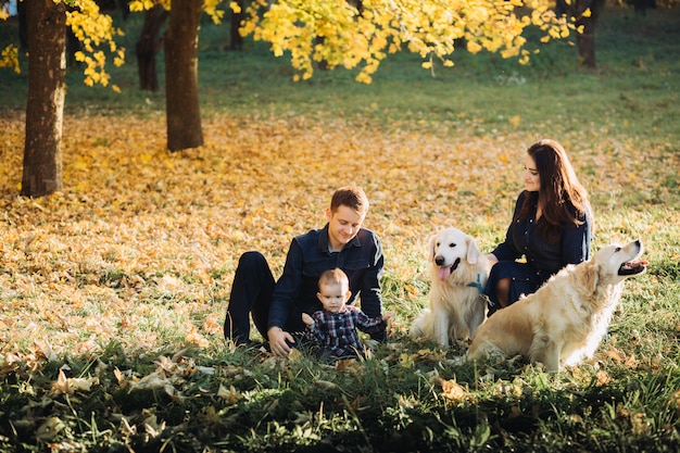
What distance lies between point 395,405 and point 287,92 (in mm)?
17939

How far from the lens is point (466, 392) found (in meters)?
3.91

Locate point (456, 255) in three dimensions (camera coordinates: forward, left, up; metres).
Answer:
(5.18, -0.83, -0.21)

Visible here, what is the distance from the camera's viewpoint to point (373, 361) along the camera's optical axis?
441 centimetres

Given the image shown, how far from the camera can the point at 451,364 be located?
4.53m

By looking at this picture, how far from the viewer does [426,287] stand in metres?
6.74

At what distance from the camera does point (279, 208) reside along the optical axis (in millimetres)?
10094

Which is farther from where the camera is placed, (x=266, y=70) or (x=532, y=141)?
(x=266, y=70)

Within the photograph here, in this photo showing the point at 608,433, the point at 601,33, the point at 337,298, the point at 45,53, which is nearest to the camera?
the point at 608,433

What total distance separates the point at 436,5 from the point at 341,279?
587 centimetres

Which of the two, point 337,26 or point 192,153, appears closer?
point 337,26

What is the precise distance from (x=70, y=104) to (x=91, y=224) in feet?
36.3

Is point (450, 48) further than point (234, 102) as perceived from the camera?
No

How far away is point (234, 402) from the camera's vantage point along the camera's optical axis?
3.82 metres

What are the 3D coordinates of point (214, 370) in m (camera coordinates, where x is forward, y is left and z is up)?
(4.25, 0.73, -0.84)

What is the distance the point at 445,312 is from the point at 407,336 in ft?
1.43

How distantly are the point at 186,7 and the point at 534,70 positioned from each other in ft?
49.1

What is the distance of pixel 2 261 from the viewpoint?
7.36 meters

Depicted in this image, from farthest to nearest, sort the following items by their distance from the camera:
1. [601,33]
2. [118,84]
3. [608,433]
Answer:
[601,33], [118,84], [608,433]

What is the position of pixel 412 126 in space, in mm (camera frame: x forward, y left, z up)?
(16469, -1630, 2255)

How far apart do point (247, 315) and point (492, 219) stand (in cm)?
517

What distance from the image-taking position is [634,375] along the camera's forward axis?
4.09 metres

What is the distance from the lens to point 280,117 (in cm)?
1706
